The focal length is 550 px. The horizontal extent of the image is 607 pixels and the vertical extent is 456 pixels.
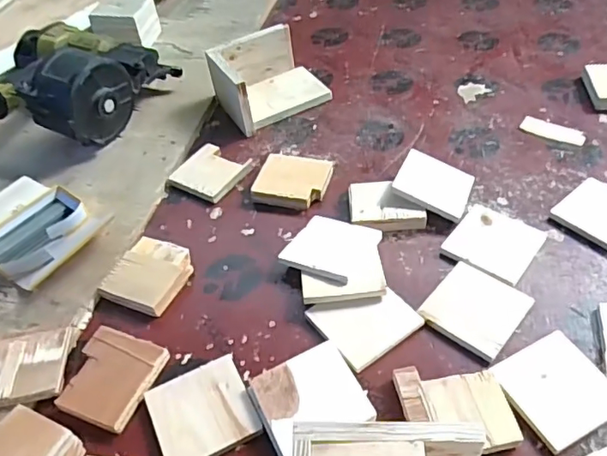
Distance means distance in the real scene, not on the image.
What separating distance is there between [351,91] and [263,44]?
0.16 m

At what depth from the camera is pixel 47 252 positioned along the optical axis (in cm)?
66.3

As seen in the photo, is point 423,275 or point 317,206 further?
point 317,206

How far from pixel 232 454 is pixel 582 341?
356mm

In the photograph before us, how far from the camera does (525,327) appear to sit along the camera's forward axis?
56.7cm

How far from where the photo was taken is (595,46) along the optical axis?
2.926 feet

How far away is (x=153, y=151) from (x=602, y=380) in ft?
2.06

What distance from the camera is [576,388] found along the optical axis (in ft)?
1.68

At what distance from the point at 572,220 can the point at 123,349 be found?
52.2cm

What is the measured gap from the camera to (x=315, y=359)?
1.781ft

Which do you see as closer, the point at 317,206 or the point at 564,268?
the point at 564,268

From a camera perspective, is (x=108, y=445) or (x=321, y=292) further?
(x=321, y=292)

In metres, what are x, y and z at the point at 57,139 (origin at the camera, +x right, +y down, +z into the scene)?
(-0.369, -0.133, 0.833)

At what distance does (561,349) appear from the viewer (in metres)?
0.54

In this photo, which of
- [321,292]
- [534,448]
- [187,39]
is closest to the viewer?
[534,448]

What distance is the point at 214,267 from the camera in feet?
2.16

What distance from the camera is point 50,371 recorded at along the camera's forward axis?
55.9cm

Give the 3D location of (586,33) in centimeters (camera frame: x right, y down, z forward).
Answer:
(46.9, -32.3, 91.8)

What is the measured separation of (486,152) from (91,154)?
1.852 feet

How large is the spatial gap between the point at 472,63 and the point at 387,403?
1.971 ft

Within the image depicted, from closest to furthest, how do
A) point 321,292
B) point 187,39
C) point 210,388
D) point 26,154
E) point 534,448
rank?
point 534,448 < point 210,388 < point 321,292 < point 26,154 < point 187,39

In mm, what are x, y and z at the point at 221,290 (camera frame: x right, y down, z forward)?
(-94, 71, 636)

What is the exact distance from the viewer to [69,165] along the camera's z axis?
2.641ft
